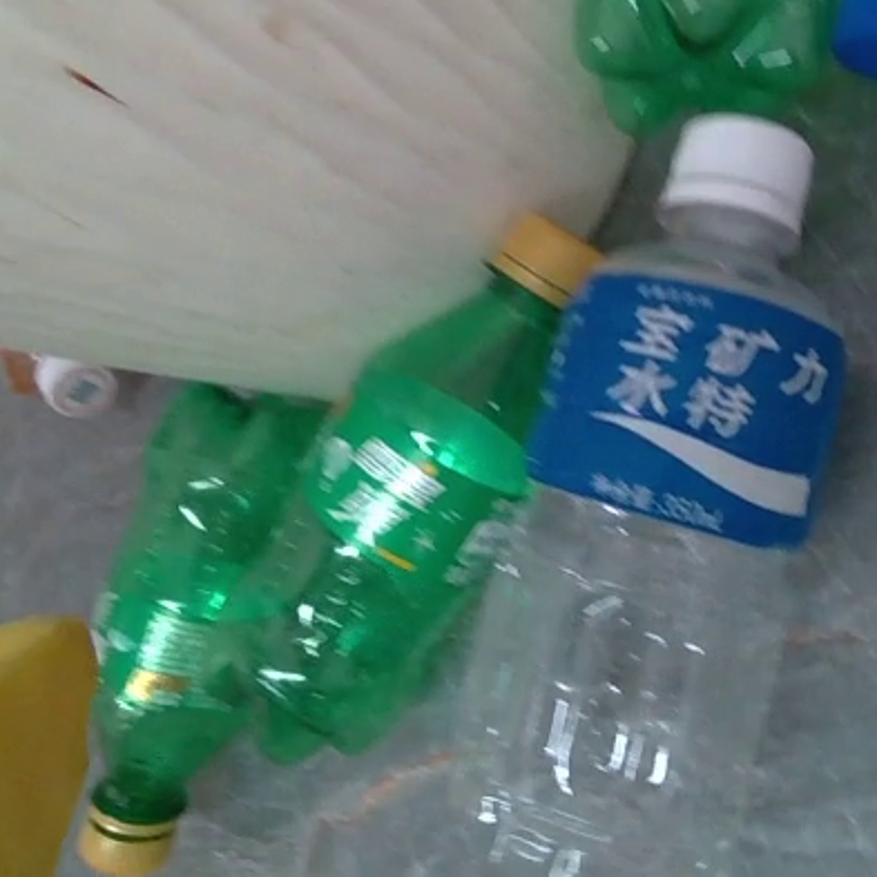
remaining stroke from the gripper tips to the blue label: 7.6 cm
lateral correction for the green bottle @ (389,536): Left
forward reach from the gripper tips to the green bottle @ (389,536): 10.3 cm
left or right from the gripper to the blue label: Right
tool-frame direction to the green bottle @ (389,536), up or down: Down
